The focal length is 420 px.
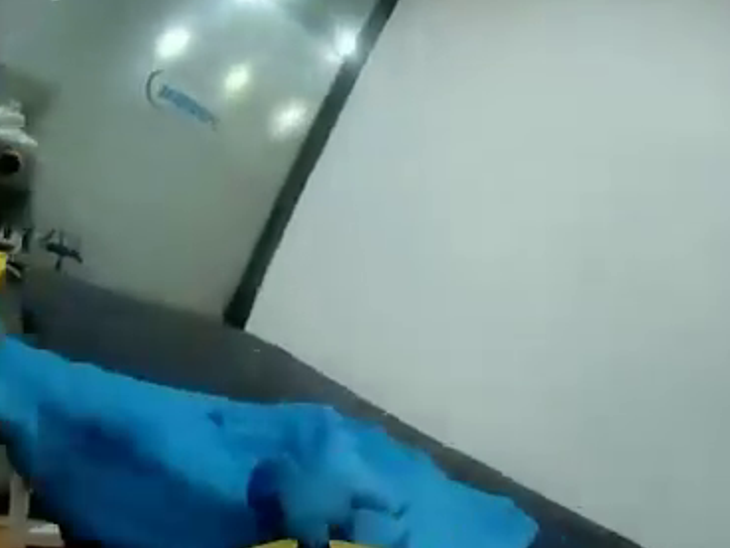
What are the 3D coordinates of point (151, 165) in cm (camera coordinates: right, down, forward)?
(-55.2, -31.0, 98.7)

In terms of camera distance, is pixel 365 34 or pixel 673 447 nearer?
pixel 673 447

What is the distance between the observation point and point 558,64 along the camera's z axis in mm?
895

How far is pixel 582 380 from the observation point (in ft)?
2.156

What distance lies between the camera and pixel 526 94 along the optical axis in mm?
925

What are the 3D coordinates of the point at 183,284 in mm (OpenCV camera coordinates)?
(-528, 20, 1144)

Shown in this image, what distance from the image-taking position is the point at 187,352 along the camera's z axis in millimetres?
593

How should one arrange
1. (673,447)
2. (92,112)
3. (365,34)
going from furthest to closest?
1. (365,34)
2. (92,112)
3. (673,447)

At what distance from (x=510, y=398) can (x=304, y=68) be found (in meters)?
1.136

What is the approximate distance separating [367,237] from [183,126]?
0.589m

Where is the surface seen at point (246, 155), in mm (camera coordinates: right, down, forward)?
(-342, -363, 1187)

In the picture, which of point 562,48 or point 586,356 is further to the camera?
point 562,48

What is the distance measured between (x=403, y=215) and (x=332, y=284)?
25.9cm

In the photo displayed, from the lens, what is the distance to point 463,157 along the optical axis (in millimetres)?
976

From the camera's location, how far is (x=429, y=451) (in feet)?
2.032

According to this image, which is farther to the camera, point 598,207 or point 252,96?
point 252,96

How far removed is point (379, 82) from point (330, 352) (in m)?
0.876

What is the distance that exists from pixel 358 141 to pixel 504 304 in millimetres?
693

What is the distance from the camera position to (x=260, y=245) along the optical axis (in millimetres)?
1289

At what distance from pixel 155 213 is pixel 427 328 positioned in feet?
2.516

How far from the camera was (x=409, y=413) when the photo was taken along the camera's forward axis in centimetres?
83.4

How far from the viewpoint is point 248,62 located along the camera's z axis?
1103mm

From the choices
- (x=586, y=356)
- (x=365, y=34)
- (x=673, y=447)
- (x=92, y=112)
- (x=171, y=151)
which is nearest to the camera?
(x=673, y=447)
